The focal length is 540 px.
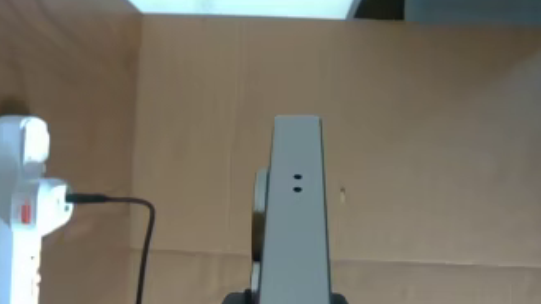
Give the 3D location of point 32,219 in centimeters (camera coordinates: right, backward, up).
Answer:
(-21.1, -48.3, -5.9)

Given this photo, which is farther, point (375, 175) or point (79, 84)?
point (375, 175)

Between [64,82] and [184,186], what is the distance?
332 mm

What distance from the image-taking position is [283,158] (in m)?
0.112

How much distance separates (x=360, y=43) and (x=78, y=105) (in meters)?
0.472

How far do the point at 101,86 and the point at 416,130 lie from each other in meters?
0.509

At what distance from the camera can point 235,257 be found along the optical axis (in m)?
0.925

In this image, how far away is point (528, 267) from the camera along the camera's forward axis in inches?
34.72

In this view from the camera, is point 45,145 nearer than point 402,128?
Yes

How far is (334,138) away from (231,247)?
10.11 inches

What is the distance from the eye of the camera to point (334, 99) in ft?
2.978

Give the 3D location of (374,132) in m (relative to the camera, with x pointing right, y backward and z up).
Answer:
(0.177, -0.902, 0.034)

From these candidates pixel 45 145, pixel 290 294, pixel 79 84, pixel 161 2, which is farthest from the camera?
pixel 161 2

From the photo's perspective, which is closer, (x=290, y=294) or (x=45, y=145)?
(x=290, y=294)

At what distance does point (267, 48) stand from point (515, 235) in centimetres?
52.6

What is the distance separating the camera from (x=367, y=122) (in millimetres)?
903

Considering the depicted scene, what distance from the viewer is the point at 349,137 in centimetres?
90.6

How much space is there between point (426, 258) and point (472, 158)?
0.186 metres

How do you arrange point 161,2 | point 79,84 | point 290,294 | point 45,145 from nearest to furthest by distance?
point 290,294
point 45,145
point 79,84
point 161,2

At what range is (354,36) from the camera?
906 mm

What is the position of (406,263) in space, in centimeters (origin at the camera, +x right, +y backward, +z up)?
(23.1, -89.9, -18.8)

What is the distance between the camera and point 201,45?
927 millimetres

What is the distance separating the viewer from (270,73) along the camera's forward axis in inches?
36.12
